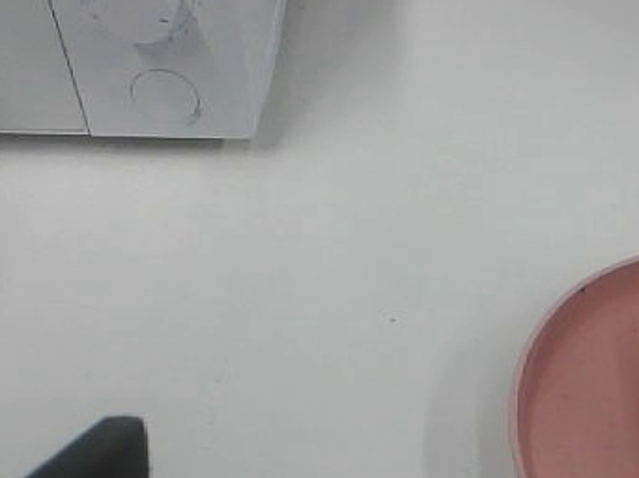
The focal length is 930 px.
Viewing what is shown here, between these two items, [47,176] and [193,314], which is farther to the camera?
[47,176]

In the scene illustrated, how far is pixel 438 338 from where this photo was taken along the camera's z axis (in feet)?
1.385

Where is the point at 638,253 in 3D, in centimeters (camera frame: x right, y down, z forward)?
(15.7, 0.7, 44.9)

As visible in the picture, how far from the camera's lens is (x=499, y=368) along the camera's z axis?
0.409 m

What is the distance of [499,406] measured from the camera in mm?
397

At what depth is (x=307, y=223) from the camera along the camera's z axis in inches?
18.82

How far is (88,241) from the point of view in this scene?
1.570 feet

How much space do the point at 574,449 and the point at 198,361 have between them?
0.551ft

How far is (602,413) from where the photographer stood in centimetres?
38.6

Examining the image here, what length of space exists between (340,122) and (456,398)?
0.639ft

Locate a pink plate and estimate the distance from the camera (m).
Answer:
[576,428], 0.381 m

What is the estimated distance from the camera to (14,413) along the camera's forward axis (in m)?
0.412

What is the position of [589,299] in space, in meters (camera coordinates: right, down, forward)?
(0.122, 0.027, 0.413)

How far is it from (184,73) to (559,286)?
0.214 m

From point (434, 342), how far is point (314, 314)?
0.058 meters

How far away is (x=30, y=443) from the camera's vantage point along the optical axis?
40.2 cm

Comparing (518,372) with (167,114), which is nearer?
(518,372)

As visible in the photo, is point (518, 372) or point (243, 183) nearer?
point (518, 372)
